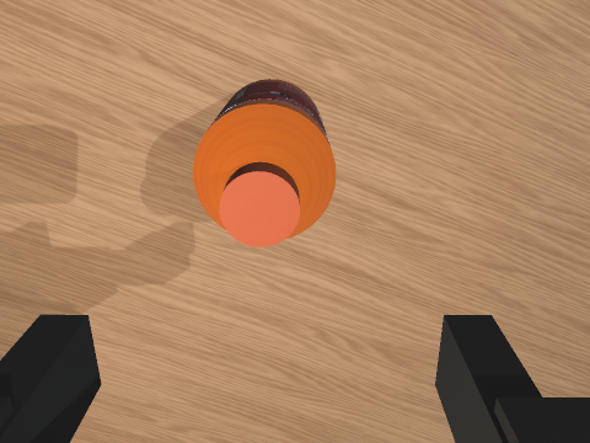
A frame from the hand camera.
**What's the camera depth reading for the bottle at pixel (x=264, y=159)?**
I'd say 19.9 cm.

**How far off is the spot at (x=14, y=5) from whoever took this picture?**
I'd say 29.3 cm.

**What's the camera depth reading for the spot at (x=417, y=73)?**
I'd say 30.9 cm.

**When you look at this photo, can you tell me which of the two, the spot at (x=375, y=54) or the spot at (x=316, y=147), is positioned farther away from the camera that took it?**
the spot at (x=375, y=54)

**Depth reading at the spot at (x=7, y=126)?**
The camera is 31.9 cm from the spot at (x=7, y=126).

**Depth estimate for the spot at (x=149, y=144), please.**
The camera is 32.4 cm from the spot at (x=149, y=144).

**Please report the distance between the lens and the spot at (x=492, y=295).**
That's 36.8 cm.

